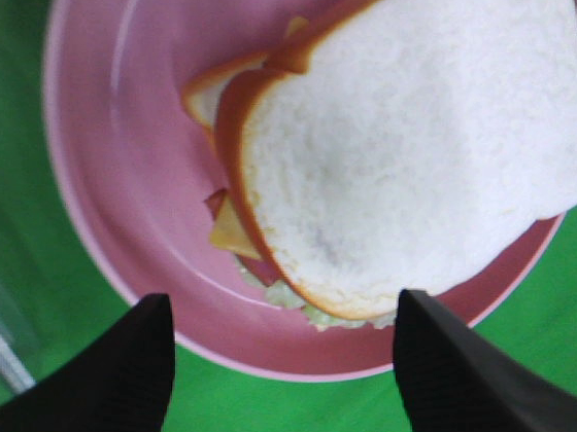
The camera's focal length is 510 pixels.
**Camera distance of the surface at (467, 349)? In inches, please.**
about 3.6 in

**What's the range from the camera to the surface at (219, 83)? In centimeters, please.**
about 16.3 cm

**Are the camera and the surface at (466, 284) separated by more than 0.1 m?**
yes

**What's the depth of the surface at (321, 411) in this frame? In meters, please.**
about 0.249 m

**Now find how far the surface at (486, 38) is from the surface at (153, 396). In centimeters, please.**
about 13.3 cm

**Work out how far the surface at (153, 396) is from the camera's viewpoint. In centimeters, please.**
about 10.4 cm

